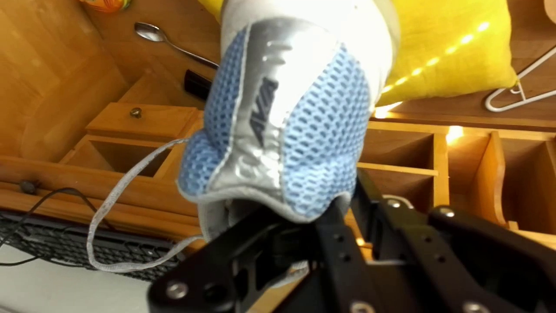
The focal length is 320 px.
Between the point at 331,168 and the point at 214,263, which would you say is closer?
the point at 214,263

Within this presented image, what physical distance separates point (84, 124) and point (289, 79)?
2.500 feet

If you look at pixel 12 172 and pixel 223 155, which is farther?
pixel 12 172

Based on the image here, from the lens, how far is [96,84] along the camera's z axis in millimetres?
743

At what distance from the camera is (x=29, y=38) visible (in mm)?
605

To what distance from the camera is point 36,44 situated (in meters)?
0.618

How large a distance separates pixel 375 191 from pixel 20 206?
0.544m

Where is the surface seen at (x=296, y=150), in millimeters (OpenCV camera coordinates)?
(5, -2, 105)

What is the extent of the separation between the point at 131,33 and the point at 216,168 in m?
0.731

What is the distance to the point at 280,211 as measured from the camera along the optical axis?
0.107 metres

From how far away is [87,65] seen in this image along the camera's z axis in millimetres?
722

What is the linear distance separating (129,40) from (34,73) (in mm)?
197

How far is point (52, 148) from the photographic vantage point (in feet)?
2.161

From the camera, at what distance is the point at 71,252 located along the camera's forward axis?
1.615 feet

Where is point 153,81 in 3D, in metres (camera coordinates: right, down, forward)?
(-0.303, -0.183, 0.763)

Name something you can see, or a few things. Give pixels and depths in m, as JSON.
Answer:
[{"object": "sneaker", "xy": [321, 130], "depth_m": 0.107}]

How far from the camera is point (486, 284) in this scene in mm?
104

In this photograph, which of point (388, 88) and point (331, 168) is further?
point (388, 88)
